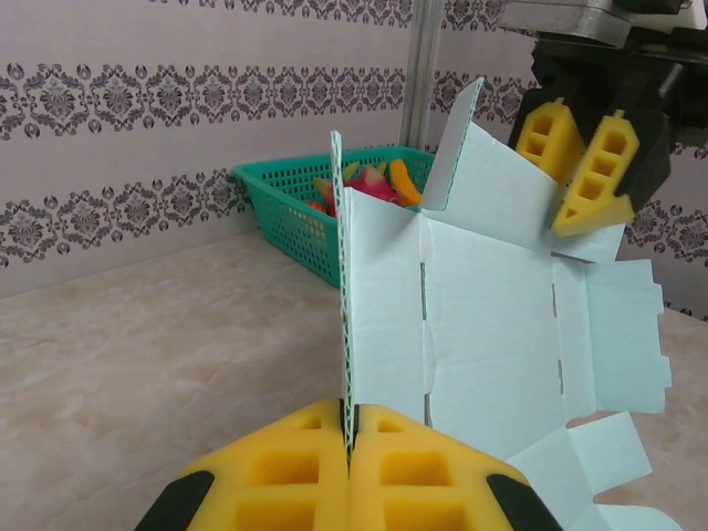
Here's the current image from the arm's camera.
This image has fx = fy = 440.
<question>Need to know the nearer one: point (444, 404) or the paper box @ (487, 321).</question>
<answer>point (444, 404)</answer>
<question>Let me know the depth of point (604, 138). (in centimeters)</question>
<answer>20.5cm</answer>
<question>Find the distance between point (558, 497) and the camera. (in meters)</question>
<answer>0.219m</answer>
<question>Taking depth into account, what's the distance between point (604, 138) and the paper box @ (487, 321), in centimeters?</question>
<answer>10.6cm</answer>
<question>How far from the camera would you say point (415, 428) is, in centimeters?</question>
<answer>7.8cm</answer>
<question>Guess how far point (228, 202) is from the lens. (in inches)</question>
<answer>24.9in</answer>
